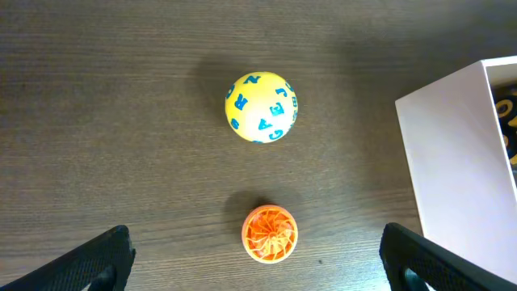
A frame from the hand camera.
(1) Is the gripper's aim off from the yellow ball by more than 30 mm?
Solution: No.
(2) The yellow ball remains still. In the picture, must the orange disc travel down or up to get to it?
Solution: Up.
